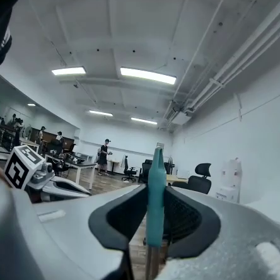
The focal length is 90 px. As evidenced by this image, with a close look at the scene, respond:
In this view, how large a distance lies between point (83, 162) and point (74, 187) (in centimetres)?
243.1

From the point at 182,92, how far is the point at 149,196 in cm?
335.5

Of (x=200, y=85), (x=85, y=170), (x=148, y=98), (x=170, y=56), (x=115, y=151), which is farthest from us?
(x=115, y=151)

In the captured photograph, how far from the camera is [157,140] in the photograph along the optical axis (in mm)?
5420

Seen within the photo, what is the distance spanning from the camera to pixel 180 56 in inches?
67.74

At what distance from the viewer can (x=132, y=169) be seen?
445.3 centimetres

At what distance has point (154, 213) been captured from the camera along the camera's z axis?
0.306 ft

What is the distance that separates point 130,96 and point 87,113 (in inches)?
137.60

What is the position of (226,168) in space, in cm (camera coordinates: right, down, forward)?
(140.3, 47.1, 115.5)

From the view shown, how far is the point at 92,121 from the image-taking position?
18.975ft

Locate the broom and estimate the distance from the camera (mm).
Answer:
(155, 189), 96 mm

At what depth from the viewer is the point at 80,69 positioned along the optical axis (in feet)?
6.025

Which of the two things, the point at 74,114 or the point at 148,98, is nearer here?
the point at 148,98

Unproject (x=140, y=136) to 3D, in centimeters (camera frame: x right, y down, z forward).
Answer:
(1.3, -20.0, 549.7)

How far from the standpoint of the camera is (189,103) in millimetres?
2473

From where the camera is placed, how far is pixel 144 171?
351.4cm

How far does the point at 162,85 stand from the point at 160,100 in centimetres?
74.0

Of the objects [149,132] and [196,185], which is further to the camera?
[149,132]
